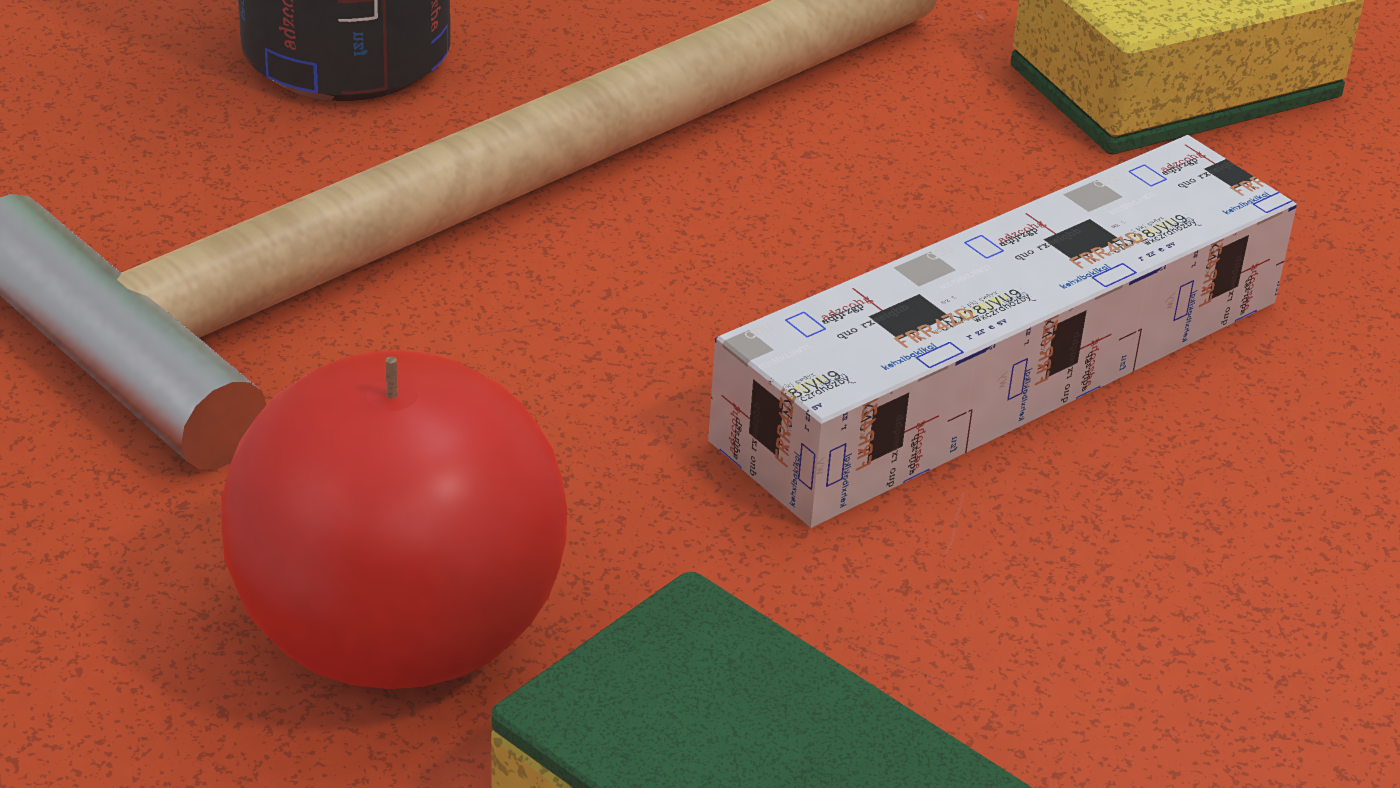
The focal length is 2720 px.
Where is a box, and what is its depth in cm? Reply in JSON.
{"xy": [994, 327], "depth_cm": 72.6}
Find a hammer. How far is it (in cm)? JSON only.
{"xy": [380, 216], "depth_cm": 78.2}
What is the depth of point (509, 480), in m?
0.625
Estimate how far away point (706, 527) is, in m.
0.712
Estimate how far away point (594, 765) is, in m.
0.600
